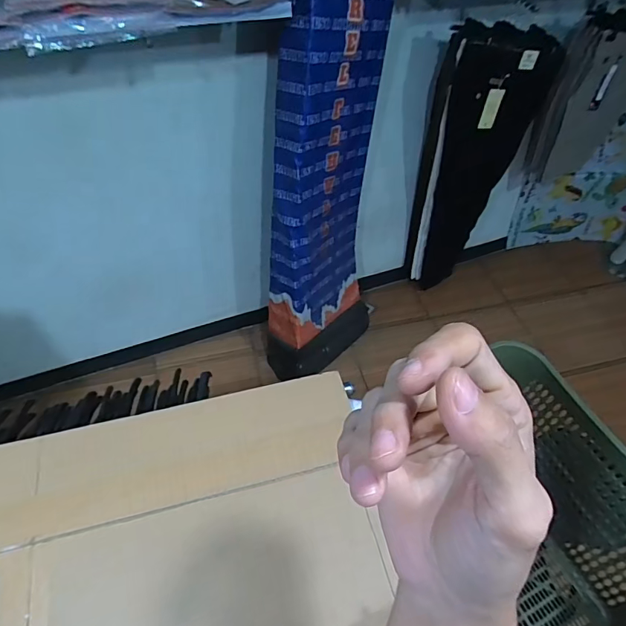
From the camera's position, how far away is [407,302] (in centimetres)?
207.7

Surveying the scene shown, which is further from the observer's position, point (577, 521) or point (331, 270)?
point (331, 270)

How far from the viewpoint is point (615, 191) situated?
2.130 metres

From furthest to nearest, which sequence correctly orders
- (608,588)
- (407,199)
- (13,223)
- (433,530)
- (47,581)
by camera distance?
(407,199) → (13,223) → (608,588) → (47,581) → (433,530)

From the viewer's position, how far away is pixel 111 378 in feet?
5.764

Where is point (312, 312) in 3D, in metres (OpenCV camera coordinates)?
(-0.001, -0.001, 1.610)

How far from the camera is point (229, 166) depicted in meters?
1.490

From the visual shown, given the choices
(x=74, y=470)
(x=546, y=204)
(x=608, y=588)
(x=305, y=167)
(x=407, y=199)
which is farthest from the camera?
(x=546, y=204)

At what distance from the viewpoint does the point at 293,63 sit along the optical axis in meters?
1.143

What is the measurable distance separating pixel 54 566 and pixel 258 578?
21.3 cm

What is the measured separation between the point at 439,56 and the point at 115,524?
1.650 meters

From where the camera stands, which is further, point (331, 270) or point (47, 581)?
point (331, 270)

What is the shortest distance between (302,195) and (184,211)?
51.2 cm

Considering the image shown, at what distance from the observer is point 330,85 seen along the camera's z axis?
3.994ft

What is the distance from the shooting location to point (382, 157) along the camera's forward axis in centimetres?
172.3

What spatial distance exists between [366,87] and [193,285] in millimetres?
951

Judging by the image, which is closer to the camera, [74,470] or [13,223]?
[74,470]

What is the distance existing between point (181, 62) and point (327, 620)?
1.375 metres

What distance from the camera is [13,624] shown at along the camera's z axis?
0.436 meters

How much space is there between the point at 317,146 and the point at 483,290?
1.098 meters

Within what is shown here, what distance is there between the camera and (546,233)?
2.213 metres

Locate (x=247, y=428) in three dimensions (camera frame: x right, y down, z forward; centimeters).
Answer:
(-8.8, 15.6, 59.7)

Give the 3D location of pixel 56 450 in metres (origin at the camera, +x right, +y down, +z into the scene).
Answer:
(-0.312, 0.167, 0.539)
